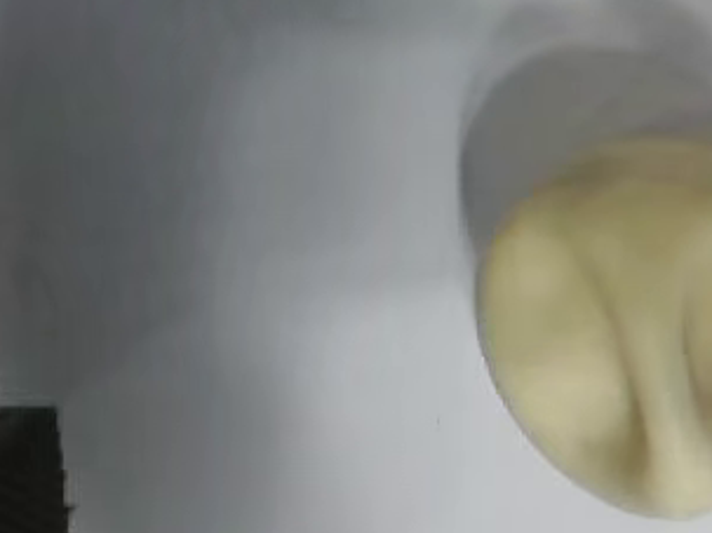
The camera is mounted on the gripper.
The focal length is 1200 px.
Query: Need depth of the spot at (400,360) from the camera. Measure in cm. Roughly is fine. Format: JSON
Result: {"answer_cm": 25}
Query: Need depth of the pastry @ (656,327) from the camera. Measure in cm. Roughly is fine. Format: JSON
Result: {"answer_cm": 17}
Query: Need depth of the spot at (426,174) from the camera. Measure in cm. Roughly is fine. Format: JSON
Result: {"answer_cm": 24}
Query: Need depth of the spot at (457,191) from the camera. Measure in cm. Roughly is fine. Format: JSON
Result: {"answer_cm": 24}
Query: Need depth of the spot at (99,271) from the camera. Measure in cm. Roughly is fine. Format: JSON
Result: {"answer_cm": 27}
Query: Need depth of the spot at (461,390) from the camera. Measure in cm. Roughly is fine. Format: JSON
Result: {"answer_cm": 25}
